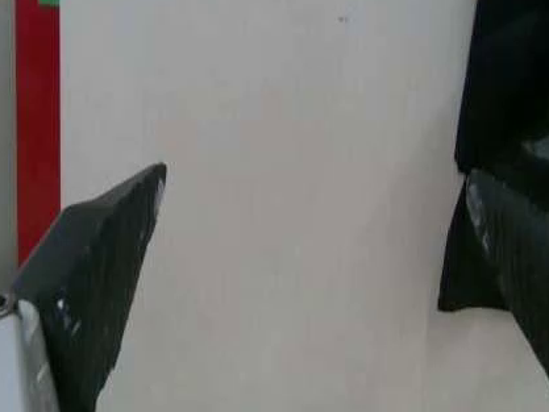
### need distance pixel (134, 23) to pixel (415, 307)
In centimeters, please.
About 33.2 centimeters

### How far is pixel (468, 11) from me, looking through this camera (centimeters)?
About 35.2 centimeters

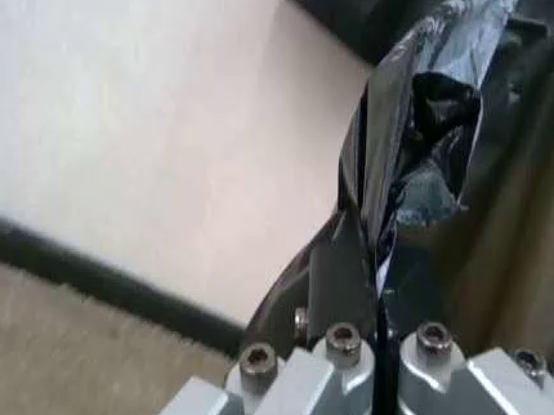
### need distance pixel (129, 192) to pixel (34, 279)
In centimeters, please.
About 16.9 centimeters

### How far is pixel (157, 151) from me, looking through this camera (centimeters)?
About 48.9 centimeters

